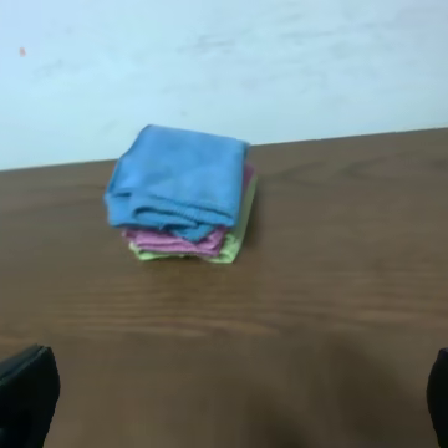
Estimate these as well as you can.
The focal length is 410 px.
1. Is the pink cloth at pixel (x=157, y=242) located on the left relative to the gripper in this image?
Yes
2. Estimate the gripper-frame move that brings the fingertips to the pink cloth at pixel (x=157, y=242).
Left 8.2 cm, down 11.9 cm and forward 28.1 cm
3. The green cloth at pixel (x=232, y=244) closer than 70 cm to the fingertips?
Yes
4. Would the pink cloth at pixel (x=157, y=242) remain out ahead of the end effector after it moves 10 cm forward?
Yes
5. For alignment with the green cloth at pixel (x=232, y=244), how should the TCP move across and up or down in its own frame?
Left 0.8 cm and down 13.1 cm
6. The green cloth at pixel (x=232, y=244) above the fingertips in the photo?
Yes
